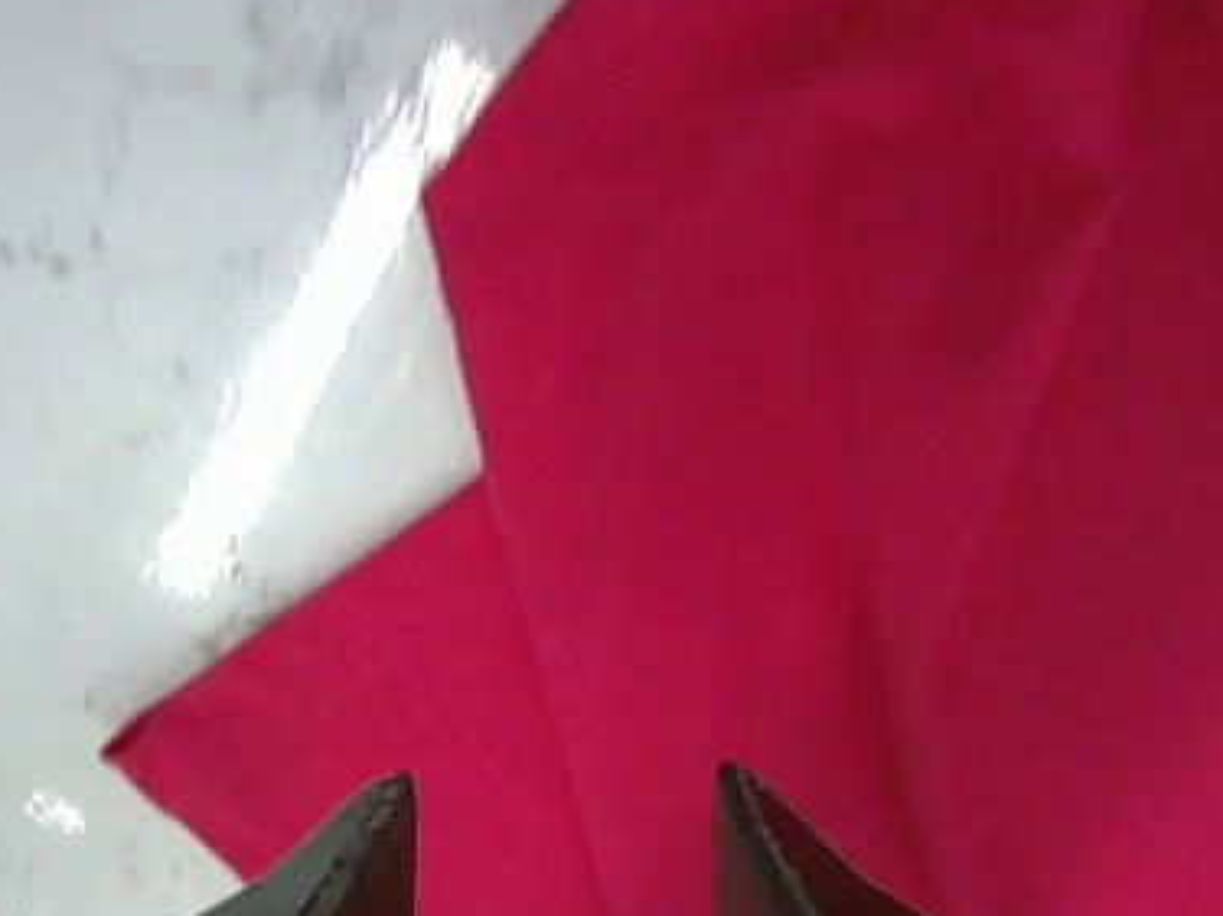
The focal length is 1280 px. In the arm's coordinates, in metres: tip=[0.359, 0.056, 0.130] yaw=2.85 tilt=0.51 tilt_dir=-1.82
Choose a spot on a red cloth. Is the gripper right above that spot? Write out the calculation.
Red cloth: pixel (1022, 288)
Where the gripper would land: (577, 533)
Gap right in the picture ≈ 0.080 m
Gap up in the picture ≈ 0.048 m
Picture right, in the arm's axes = (cos(yaw), sin(yaw)) = (cos(2.85), sin(2.85)) = (-0.958, 0.287)
Picture up, in the arm's axes = (-sin(yaw), cos(yaw)) = (-0.287, -0.958)
Move = gap right × picture right + gap up × picture up = 0.080 × (-0.958, 0.287) + 0.048 × (-0.287, -0.958) = (-0.090, -0.023) m
New position = tip + move = (0.359, 0.056) + (-0.090, -0.023) = (0.269, 0.033) m
Length of the move = √((-0.090)² + (-0.023)²) = 0.093 m
Lined up (within 0.02 m)? 0.093 ≥ 0.02, so no
